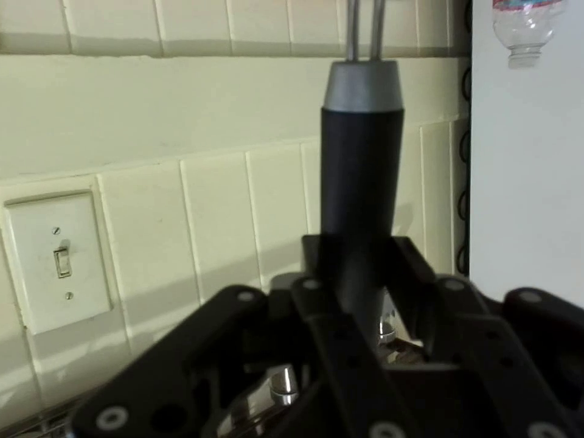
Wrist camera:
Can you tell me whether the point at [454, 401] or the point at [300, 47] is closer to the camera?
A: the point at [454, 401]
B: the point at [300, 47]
A

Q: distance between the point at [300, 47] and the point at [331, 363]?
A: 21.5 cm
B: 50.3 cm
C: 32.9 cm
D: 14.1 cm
B

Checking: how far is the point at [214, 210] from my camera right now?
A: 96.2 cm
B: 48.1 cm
B

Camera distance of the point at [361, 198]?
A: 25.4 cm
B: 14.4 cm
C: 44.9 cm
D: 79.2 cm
B

